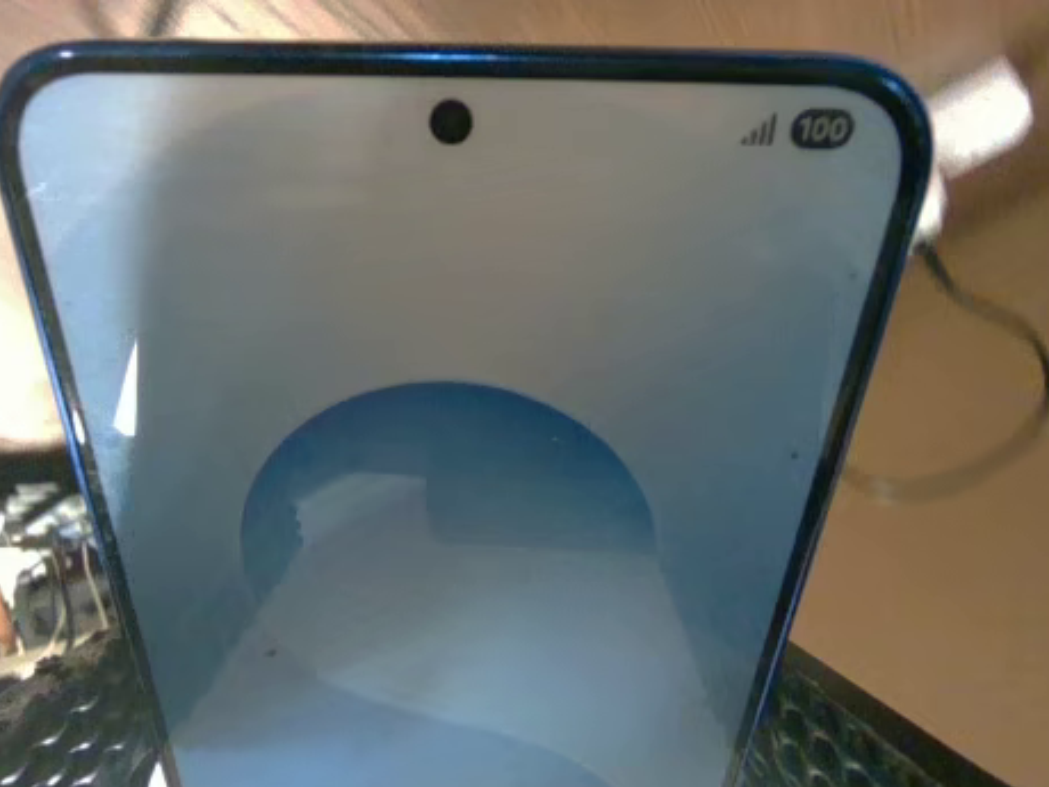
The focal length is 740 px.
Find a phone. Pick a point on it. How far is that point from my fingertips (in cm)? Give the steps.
Where the fingertips would meet: pixel (456, 673), depth ≈ 9.5 cm
Phone: pixel (466, 288), depth ≈ 6.3 cm
Ahead = object depth - fingertip depth = 6.3 - 9.5 = -3.2 cm
Right of the fingertips ≈ 0.1 cm
Down from the fingertips ≈ -4.4 cm
Distance = √(ahead² + right² + down²) = √((-3.2)² + 0.1² + (-4.4)²) = 5.4 cm
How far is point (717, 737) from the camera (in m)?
0.087
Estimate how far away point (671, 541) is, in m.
0.074
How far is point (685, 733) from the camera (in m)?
0.087
